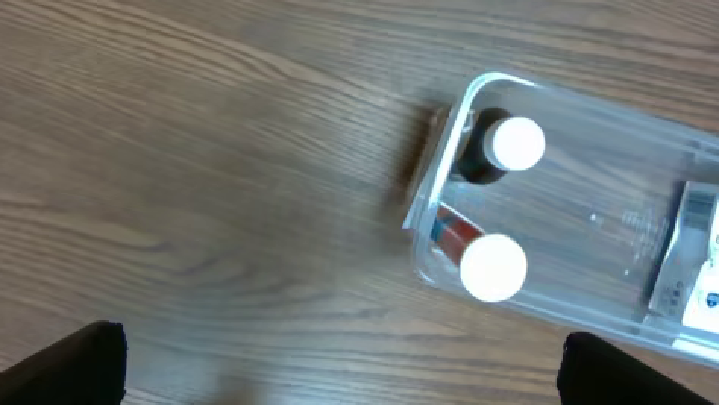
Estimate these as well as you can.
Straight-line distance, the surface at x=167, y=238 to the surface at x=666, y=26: 16.8 inches.
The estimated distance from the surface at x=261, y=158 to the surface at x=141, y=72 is 4.3 inches.
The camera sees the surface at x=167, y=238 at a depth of 14.8 inches.
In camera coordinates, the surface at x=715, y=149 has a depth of 12.4 inches.
